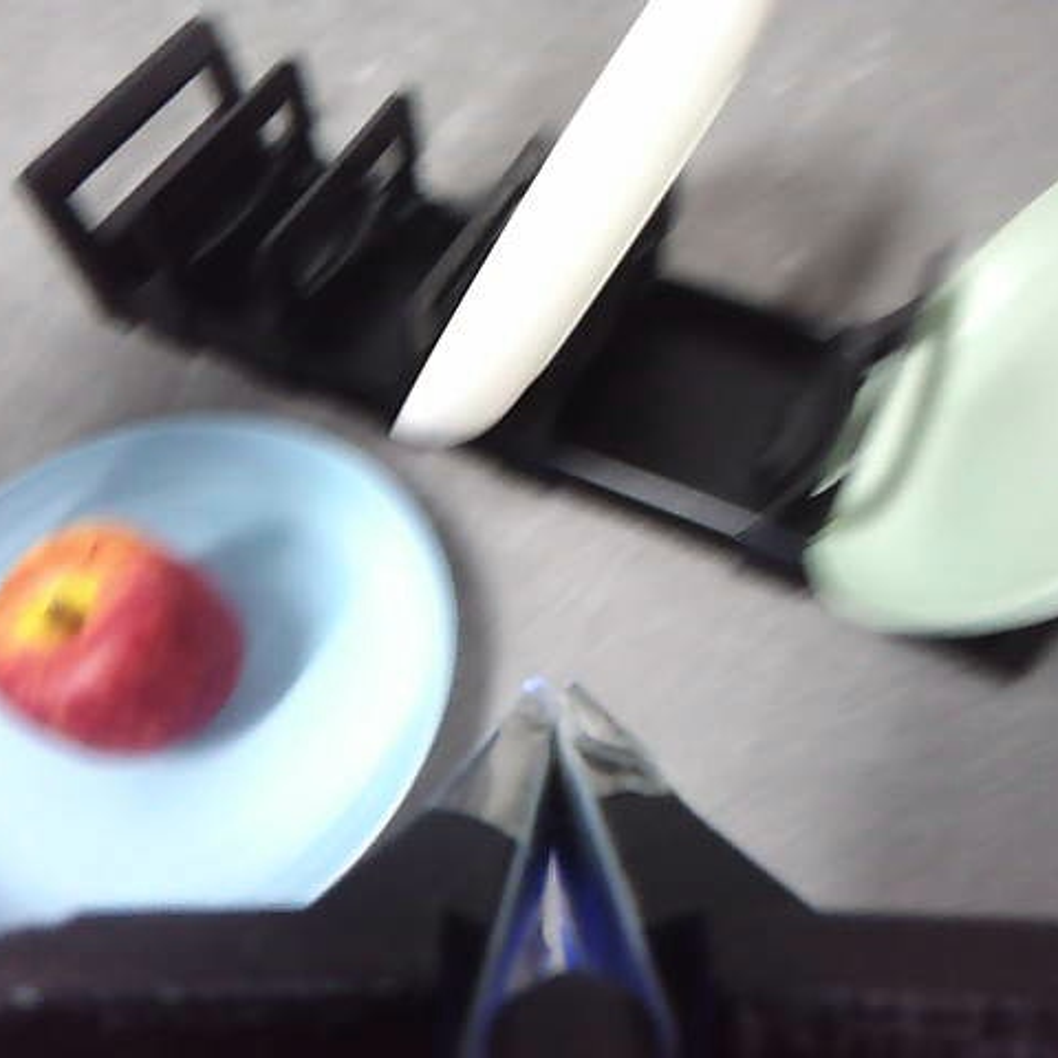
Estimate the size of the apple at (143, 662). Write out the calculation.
True span ≈ 7.3 cm
Endpoints: (6, 580), (220, 708)
Span in the image = √((220 − 6)² + (708 − 580)²) = 249 px
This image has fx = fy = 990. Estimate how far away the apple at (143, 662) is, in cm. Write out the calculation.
Distance from the camera = focal length × true span ÷ span in the image = 990 × 7.3 ÷ 249 = 29.0 cm
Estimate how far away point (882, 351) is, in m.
0.38
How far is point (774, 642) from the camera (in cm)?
35.2
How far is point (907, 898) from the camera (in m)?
0.31
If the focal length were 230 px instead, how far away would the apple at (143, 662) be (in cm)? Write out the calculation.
Distance from the camera = focal length × true span ÷ span in the image = 230 × 7.3 ÷ 249 = 6.7 cm
